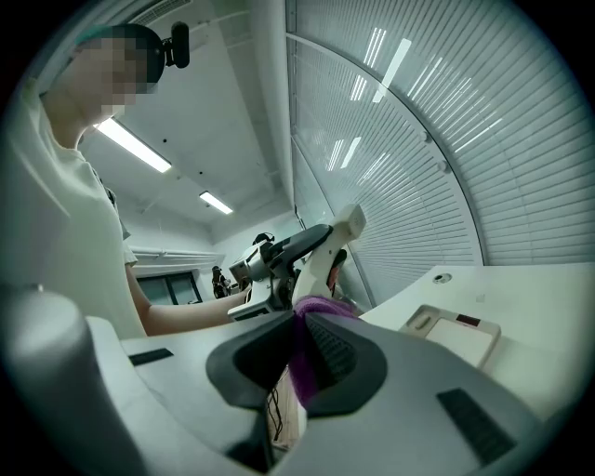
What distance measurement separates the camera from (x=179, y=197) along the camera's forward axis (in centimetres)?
263.1

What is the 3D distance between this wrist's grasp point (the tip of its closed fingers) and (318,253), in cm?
10.5

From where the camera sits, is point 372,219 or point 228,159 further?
point 228,159

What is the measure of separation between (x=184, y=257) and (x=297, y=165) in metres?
3.207

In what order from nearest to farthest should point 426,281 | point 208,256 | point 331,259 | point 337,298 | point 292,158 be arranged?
point 331,259 < point 426,281 < point 292,158 < point 337,298 < point 208,256

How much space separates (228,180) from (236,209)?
1537 millimetres

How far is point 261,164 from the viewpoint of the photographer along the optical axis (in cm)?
316.7

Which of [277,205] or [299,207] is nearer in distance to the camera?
[299,207]

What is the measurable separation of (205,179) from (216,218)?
191.4 centimetres

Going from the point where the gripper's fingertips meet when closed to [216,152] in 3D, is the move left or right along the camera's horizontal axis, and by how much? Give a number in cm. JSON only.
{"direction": "left", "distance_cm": 164.2}

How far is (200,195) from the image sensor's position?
2.393m

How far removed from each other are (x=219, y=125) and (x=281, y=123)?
1.187 meters

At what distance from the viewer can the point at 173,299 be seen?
2.576 metres

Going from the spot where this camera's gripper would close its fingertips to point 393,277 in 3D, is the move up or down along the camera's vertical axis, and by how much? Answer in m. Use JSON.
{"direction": "down", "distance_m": 0.186}

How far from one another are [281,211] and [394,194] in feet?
14.226

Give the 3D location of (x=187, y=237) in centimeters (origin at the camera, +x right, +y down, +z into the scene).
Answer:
(-315.2, -8.8, 335.0)

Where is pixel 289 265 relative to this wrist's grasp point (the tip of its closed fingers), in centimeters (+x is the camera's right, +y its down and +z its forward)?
(-0.7, -1.6, 9.9)

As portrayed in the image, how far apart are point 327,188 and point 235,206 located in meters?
4.294

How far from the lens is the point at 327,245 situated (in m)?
0.206

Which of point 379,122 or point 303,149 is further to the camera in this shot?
point 303,149

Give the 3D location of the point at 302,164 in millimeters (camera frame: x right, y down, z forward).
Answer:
(41, -940, 1597)

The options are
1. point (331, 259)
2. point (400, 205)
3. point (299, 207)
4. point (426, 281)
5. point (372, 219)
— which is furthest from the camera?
point (299, 207)

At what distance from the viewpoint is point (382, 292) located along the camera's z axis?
102.2cm

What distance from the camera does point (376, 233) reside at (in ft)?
2.723

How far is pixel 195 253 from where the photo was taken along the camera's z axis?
10.037ft

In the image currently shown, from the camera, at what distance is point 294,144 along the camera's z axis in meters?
1.548

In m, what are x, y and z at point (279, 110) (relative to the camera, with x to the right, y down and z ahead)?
(-0.243, -1.598, 1.344)
